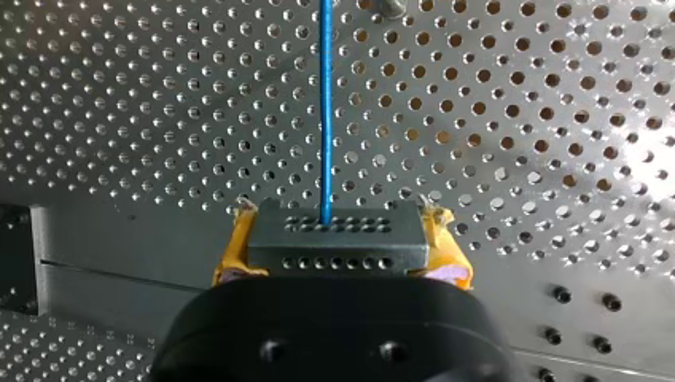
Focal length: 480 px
Question: Which is the more faraway one, the spot at pixel (86, 333) or the spot at pixel (218, 121)?
Answer: the spot at pixel (86, 333)

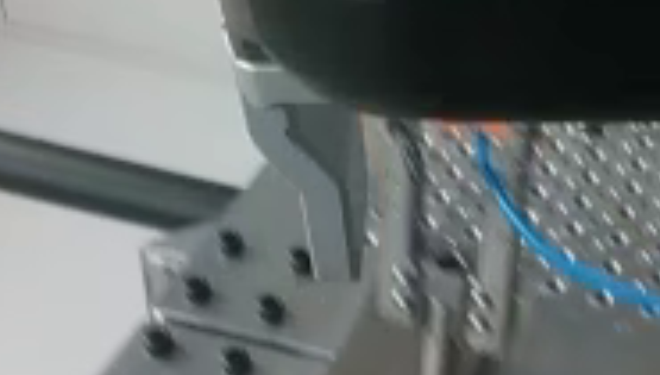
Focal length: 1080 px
Question: Which is the more faraway one, the spot at pixel (5, 362) or the spot at pixel (183, 369)?
Answer: the spot at pixel (5, 362)

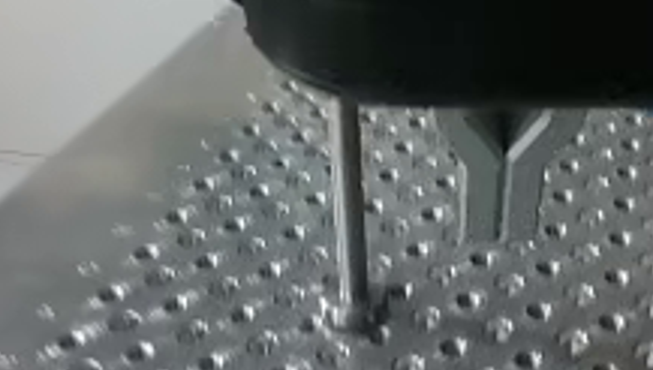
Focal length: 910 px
Question: Which is the more faraway one, the spot at pixel (266, 181) or the spot at pixel (639, 302)?
Answer: the spot at pixel (266, 181)

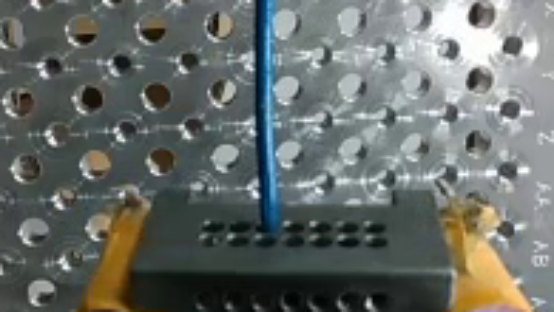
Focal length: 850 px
Question: Which is the more faraway one, the spot at pixel (438, 225) or the spot at pixel (26, 248)?
Answer: the spot at pixel (26, 248)

